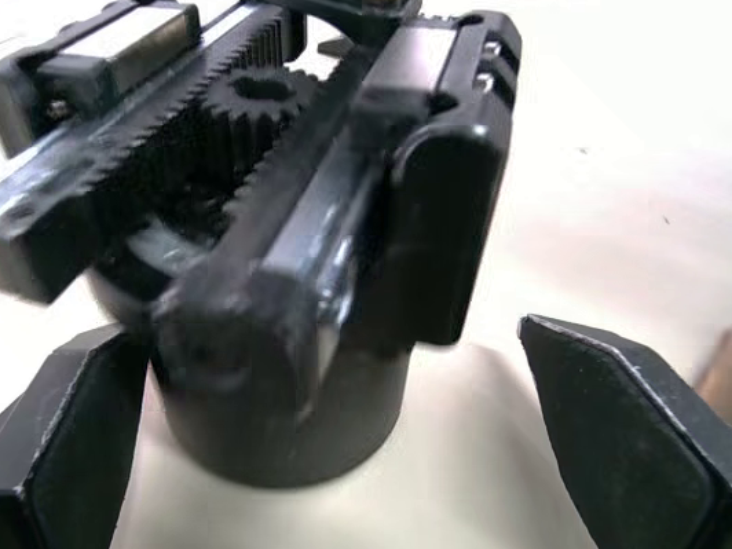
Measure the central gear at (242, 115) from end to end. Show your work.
Actual span ≈ 1.7 cm
Opposite edges: (205, 159), (283, 67)
Span in the image = √((283 − 205)² + (159 − 67)²) = 121 px
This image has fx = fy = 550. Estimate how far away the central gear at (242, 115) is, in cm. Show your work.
Depth = focal length × actual span / span in the image = 550 × 1.7 / 121 = 7.7 cm
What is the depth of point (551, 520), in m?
0.09
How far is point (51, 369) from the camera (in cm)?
7.2
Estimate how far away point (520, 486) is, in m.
0.10
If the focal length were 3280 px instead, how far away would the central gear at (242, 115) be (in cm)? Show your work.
Depth = focal length × actual span / span in the image = 3280 × 1.7 / 121 = 46.1 cm
